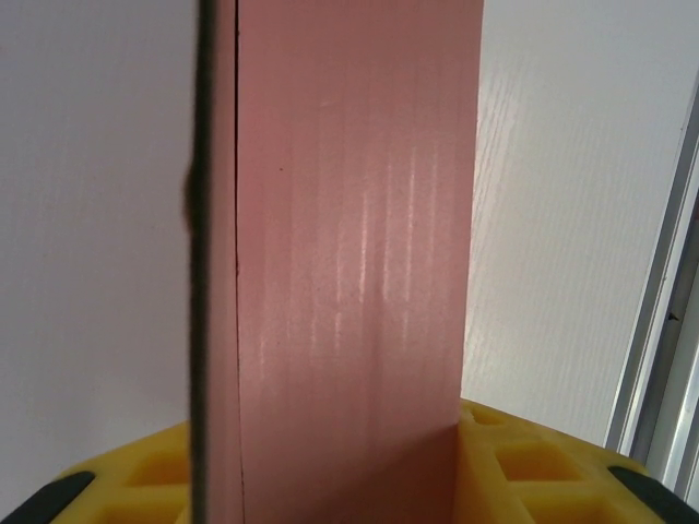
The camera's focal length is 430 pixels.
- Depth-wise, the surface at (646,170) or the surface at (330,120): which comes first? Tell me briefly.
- The surface at (330,120) sits closer.
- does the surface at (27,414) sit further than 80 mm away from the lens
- yes
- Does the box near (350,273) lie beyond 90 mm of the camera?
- no
